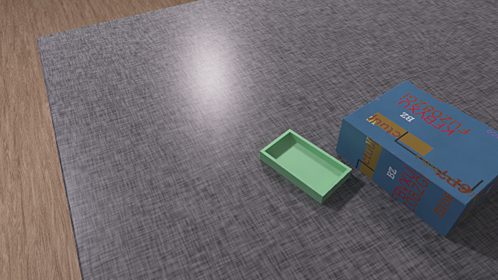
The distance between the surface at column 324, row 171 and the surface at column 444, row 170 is 10.0 centimetres.
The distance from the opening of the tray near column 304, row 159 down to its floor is 0.8 centimetres.
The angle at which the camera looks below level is 46 degrees.
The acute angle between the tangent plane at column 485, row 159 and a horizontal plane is 0 degrees.
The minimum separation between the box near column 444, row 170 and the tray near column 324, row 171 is 1.2 centimetres.
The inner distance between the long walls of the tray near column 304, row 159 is 3.7 centimetres.
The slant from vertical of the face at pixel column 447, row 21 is 90 degrees.
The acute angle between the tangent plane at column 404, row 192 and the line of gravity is 0 degrees.
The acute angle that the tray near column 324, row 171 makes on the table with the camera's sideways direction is 45 degrees.
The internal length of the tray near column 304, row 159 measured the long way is 6.9 centimetres.
